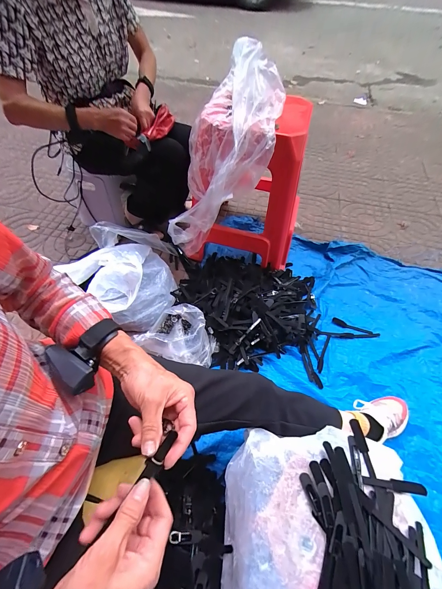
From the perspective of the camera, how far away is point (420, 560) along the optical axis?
38.6 centimetres

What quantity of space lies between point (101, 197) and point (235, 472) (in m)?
1.044

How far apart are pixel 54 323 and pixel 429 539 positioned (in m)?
0.657

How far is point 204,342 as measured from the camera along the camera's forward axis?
811 mm

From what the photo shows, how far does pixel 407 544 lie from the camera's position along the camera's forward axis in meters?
0.395

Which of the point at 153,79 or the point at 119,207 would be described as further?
the point at 119,207

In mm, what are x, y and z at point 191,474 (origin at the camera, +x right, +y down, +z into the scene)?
(-73, 442, 633)

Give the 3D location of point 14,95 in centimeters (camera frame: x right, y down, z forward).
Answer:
(-52.6, -50.7, 65.5)

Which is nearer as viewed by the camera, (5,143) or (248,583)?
(248,583)

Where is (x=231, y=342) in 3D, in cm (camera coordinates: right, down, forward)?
(3.5, 15.2, 82.0)

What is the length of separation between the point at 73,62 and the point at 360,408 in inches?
48.30

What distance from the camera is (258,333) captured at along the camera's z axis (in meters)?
0.817

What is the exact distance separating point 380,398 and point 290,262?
1.926 ft

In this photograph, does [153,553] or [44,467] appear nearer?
[153,553]

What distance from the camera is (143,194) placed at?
3.347 ft

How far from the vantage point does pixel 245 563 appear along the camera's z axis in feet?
1.275

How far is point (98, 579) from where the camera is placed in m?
0.197

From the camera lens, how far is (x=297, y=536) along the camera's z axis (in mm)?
408

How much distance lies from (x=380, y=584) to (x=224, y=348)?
0.560m

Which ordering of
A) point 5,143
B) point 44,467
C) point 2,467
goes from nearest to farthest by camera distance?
point 2,467 → point 44,467 → point 5,143

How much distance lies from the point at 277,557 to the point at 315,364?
0.530 meters

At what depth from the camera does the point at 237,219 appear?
1159 mm

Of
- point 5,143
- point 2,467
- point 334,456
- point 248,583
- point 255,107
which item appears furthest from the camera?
point 5,143
